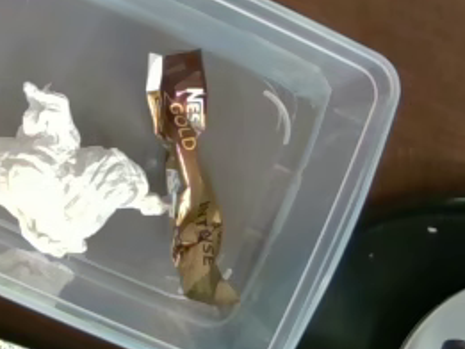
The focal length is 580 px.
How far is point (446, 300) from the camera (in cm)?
39.4
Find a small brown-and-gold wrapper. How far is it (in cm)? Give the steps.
Location: (177, 79)
Endpoints: (171, 56), (208, 303)
Span in the image = √((208 - 171)² + (303 - 56)²) = 250 px
Physical span ≈ 15.2 cm
Depth = focal length · physical span / span in the image = 580 · 15.2 / 250 = 35.3 cm
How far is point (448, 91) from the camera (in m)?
0.398
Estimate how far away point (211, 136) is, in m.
0.388
